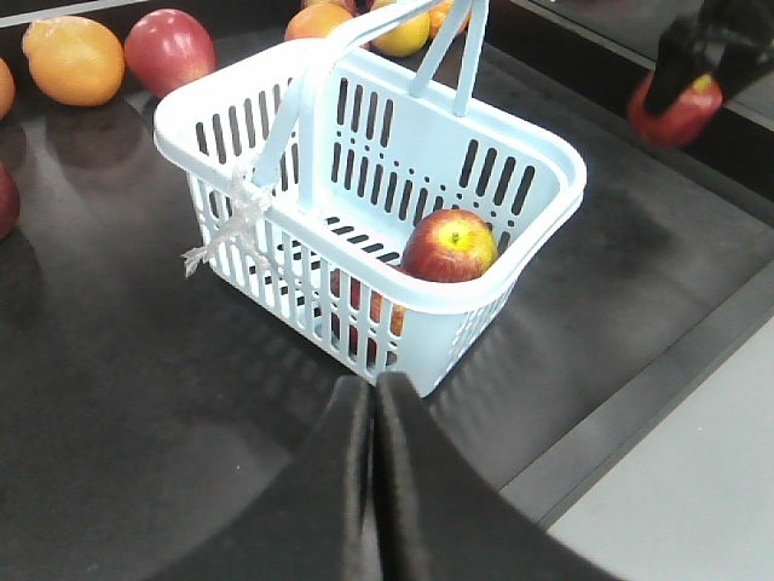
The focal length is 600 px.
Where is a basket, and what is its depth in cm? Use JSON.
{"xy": [316, 148], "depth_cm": 32.1}
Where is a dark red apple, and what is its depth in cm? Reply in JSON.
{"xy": [679, 126], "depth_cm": 55.0}
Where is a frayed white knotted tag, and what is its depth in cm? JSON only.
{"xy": [248, 206], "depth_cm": 34.8}
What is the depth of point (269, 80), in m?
0.483
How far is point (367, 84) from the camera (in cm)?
49.1
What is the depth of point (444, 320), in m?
0.355
